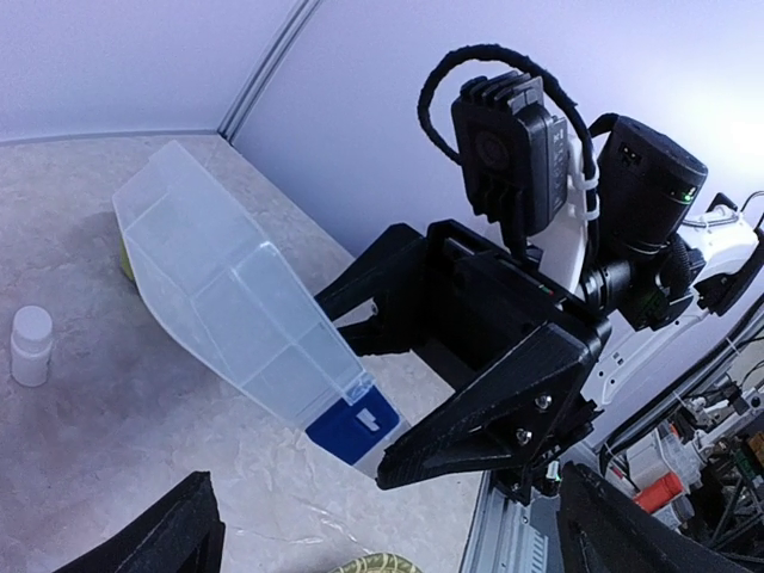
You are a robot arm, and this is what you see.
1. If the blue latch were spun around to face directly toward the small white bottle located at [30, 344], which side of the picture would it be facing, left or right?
left
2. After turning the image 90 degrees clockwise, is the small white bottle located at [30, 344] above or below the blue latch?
above
